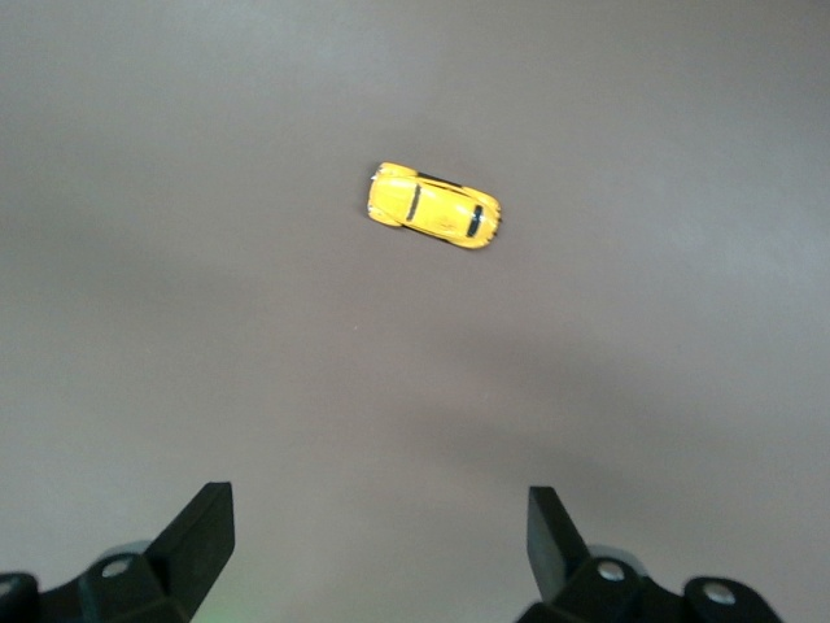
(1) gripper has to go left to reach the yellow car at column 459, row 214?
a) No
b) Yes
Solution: a
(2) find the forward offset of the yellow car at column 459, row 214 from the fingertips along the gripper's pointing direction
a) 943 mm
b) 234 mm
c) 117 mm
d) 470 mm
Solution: b
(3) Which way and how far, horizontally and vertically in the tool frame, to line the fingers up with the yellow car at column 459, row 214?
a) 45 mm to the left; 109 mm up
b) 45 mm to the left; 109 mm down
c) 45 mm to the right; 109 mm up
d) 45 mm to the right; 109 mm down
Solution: c
